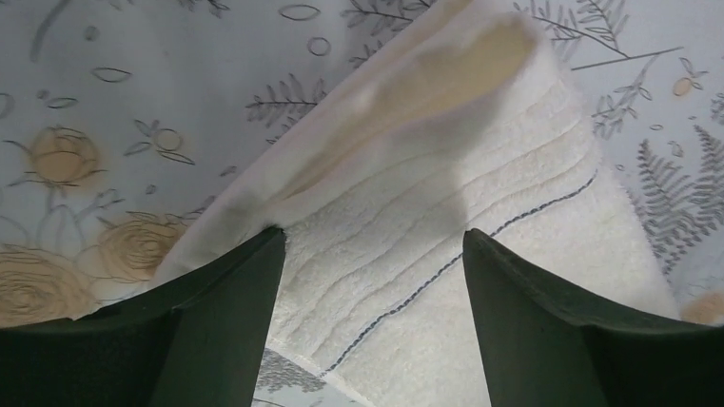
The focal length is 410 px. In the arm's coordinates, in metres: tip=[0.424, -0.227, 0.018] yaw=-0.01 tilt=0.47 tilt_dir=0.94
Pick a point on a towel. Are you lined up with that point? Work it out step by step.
Towel: at (443, 147)
Spot straight below the gripper: (368, 228)
Error right in the picture ≈ 0.028 m
Error up in the picture ≈ 0.030 m
Picture right, in the arm's axes = (cos(yaw), sin(yaw)) = (cos(-0.01), sin(-0.01)) = (1.000, -0.010)
Picture up, in the arm's axes = (-sin(yaw), cos(yaw)) = (0.010, 1.000)
Move = error right × picture right + error up × picture up = 0.028 × (1.000, -0.010) + 0.030 × (0.010, 1.000) = (0.028, 0.030) m
Target = tip + move = (0.424, -0.227) + (0.028, 0.030) = (0.452, -0.197) m
Distance to move = √(0.028² + 0.030²) = 0.041 m
Lined up (within 0.02 m)? 0.041 ≥ 0.02, so no
